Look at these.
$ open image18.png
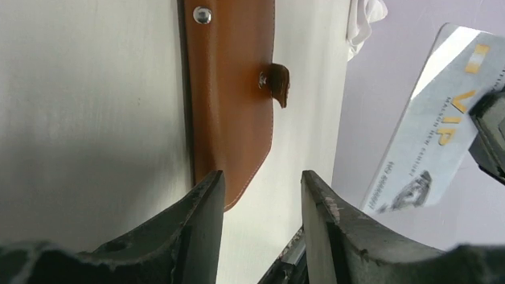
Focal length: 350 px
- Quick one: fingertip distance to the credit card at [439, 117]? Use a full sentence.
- The distance from the fingertips to the credit card at [439, 117] is 7.8 centimetres.
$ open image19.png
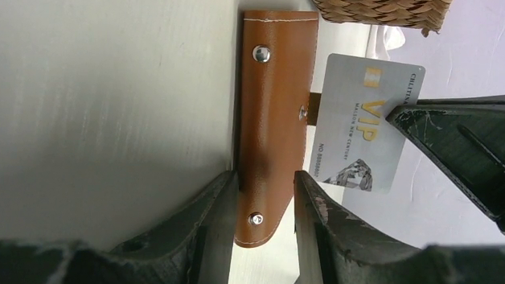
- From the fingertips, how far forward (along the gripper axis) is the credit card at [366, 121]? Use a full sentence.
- Projected onto the approach axis, the distance from the fingertips to the credit card at [366, 121] comes to 5.7 centimetres.
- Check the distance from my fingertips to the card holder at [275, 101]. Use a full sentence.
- The card holder at [275, 101] sits 3.3 centimetres from the gripper's fingertips.
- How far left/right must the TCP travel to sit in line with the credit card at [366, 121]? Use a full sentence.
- In the left-right direction, the credit card at [366, 121] is displaced from the claw by 6.2 centimetres right.
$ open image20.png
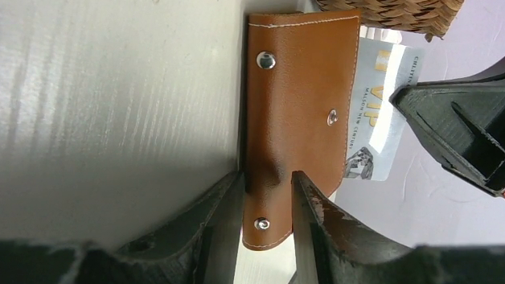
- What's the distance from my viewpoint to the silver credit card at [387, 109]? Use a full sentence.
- The silver credit card at [387, 109] is at a depth of 21.1 centimetres.
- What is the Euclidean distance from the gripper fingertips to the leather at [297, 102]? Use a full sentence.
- From the fingertips, the distance to the leather at [297, 102] comes to 3.5 centimetres.
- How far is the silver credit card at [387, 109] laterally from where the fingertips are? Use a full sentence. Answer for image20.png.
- The arm's lateral step to align the jaws with the silver credit card at [387, 109] is 7.6 centimetres right.
